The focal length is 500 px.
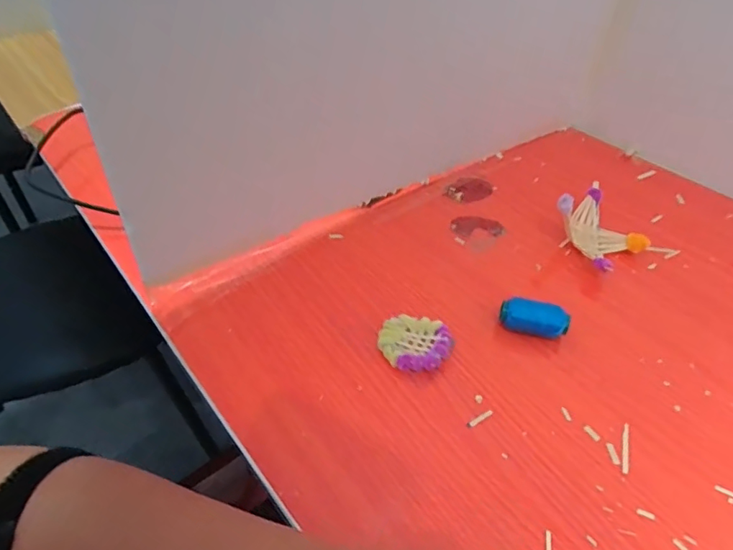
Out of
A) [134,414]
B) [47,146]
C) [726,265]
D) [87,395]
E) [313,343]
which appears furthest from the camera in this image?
[134,414]

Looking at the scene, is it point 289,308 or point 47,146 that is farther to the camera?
point 47,146

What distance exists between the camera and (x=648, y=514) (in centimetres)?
31.6

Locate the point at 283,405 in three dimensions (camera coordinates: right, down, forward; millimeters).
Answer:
(-63, 98, 374)

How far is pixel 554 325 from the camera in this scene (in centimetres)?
40.3

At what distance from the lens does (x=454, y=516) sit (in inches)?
12.27

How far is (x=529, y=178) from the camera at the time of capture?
1.973ft

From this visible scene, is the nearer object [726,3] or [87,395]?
[726,3]

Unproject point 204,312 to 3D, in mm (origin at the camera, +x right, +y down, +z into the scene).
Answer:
(-150, 34, 460)

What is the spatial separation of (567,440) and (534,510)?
2.37 inches

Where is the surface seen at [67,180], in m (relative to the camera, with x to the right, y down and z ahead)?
(-0.374, -0.118, 0.624)

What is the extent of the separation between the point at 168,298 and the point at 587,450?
1.154ft

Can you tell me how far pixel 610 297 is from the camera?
460 millimetres

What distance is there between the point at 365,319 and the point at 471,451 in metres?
0.142

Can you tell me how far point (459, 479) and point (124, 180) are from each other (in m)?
0.303

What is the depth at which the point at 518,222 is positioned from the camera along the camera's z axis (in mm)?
540

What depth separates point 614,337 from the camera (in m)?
0.426

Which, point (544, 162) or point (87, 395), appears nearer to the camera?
point (544, 162)

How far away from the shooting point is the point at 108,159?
12.59 inches

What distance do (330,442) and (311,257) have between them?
19.6cm

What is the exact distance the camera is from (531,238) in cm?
52.1

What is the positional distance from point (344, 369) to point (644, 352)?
0.815 ft

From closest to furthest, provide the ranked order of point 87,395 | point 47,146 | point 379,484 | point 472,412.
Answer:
1. point 379,484
2. point 472,412
3. point 47,146
4. point 87,395
